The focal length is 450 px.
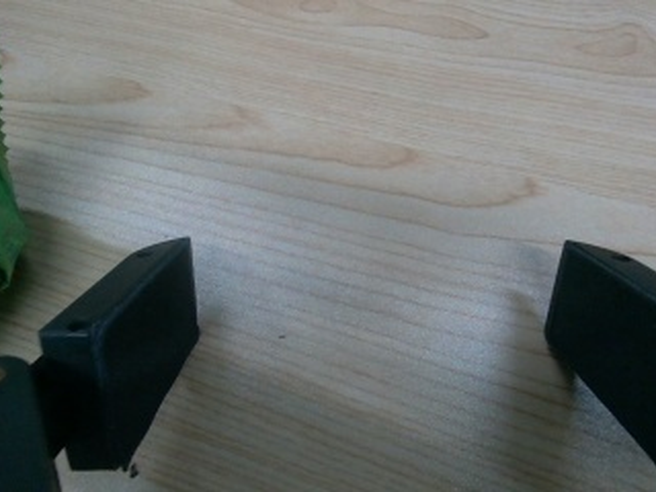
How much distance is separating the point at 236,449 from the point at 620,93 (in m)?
0.15

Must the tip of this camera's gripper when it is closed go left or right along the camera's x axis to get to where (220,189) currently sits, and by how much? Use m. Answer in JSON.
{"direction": "left", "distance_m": 0.038}

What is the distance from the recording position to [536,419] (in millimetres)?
94

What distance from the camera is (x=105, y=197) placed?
0.12 m

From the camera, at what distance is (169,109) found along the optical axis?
134 millimetres

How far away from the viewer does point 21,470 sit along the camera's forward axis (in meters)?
0.04

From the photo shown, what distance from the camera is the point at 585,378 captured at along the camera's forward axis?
82mm

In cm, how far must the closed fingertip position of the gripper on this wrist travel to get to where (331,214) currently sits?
1.7

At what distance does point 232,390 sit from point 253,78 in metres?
0.09

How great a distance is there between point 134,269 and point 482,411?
75mm

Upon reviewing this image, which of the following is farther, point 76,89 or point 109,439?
point 76,89

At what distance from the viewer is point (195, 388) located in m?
0.10

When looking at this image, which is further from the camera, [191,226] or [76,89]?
[76,89]

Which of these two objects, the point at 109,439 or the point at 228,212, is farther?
the point at 228,212

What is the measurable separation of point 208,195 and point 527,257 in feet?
0.28

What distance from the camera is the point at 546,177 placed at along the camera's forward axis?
12.1 cm

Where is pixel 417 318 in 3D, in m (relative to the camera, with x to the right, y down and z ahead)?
(0.021, 0.017, 0.104)

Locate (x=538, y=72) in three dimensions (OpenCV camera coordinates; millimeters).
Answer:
(66, -55, 140)

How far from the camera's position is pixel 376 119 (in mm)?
131

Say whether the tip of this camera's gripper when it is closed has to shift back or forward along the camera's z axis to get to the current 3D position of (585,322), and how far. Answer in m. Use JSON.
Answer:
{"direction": "back", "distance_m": 0.033}

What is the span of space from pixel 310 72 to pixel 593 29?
0.318ft

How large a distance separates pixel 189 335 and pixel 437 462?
58mm

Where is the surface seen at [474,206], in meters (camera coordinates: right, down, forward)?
(0.039, -0.011, 0.118)

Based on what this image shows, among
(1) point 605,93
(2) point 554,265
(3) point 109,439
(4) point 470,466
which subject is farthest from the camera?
(1) point 605,93

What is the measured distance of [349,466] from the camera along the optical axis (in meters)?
0.09

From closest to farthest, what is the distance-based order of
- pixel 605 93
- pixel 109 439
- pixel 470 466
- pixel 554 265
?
pixel 109 439 < pixel 470 466 < pixel 554 265 < pixel 605 93

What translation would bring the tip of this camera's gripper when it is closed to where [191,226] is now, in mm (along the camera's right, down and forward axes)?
(-44, -11, 3)
